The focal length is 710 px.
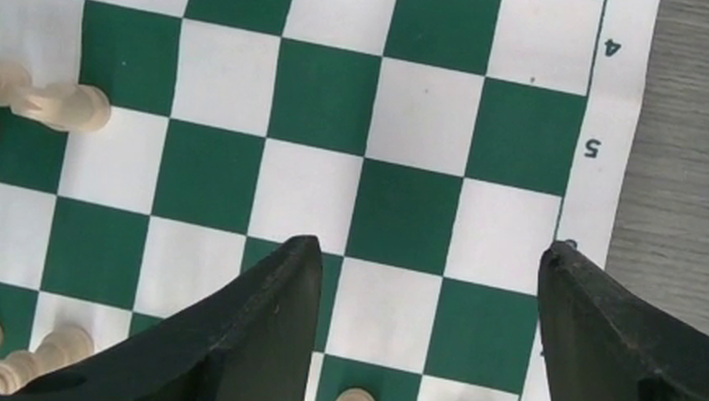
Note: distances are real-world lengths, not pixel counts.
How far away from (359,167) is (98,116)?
0.096 metres

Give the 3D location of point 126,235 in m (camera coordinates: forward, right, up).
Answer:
(0.275, -0.084, -0.013)

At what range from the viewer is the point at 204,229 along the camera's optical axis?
26.9cm

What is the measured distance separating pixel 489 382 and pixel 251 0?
0.538 feet

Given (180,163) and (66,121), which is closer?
(66,121)

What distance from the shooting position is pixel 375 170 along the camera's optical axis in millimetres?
257

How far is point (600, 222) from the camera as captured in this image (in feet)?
0.805

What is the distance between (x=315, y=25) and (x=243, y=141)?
0.050 m

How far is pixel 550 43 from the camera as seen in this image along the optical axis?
24.3cm

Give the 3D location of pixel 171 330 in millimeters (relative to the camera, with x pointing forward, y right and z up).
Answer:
(99, -24, -17)

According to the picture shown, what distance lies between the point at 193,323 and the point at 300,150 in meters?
0.165

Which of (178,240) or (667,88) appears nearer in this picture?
(667,88)

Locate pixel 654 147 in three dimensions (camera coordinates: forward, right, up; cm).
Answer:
(24.2, 10.7, 1.9)

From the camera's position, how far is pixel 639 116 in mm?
242

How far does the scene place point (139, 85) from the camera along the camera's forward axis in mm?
269

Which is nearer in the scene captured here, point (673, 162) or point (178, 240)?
point (673, 162)

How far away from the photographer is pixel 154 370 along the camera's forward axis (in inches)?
3.22

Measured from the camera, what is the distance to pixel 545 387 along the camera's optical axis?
25.3cm

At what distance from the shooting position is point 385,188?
0.257 metres

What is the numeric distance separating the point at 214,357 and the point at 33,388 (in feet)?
0.063
